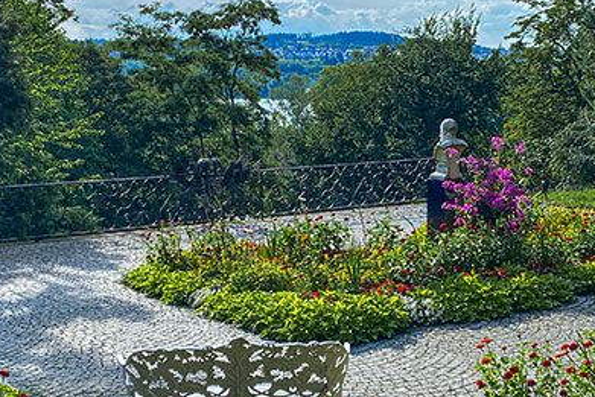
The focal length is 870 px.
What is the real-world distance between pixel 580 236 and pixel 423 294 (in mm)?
2893

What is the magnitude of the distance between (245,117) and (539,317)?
1799 centimetres

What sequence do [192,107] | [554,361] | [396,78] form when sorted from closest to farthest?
1. [554,361]
2. [192,107]
3. [396,78]

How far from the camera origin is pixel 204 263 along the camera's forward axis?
10.3 meters

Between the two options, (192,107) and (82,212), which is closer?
(82,212)

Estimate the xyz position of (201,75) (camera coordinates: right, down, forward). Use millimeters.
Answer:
(-2668, -3416, 24433)

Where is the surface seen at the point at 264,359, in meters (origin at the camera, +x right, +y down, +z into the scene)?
(-0.20, 0.94, 5.04)

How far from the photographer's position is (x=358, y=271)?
9.35 metres

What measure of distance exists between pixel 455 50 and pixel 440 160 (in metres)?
20.3

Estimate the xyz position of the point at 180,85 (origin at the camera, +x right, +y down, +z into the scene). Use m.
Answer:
(-3.30, -3.16, 24.75)

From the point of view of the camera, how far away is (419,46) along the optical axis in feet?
101

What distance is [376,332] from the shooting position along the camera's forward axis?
7693 mm

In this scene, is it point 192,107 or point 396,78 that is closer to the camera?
point 192,107

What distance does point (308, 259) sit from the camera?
9860mm

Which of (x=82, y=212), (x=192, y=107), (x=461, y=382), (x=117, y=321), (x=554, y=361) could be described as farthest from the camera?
(x=192, y=107)

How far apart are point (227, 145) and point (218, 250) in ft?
50.0

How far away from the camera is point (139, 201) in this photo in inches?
654

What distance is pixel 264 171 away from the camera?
15672mm

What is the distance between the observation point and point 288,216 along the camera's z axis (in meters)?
14.9

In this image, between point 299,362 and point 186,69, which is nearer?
point 299,362

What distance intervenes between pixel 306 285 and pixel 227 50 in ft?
53.9

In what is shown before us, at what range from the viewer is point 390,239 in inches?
398

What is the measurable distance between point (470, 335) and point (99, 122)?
65.3ft
